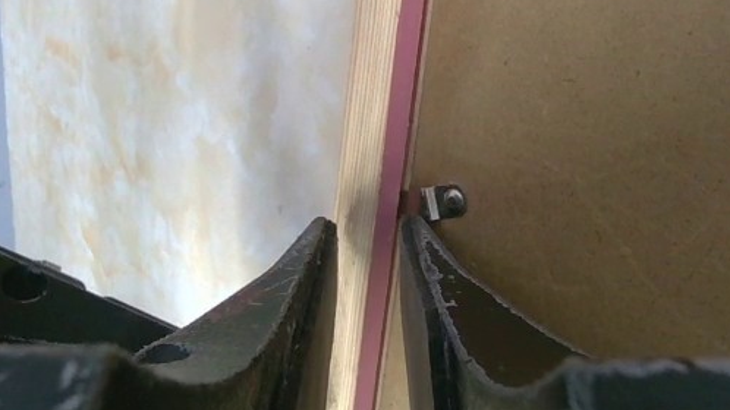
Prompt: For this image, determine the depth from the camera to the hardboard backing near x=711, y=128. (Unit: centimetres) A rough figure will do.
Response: 10

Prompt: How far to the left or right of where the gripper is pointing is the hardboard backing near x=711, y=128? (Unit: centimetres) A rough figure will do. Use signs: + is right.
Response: 6

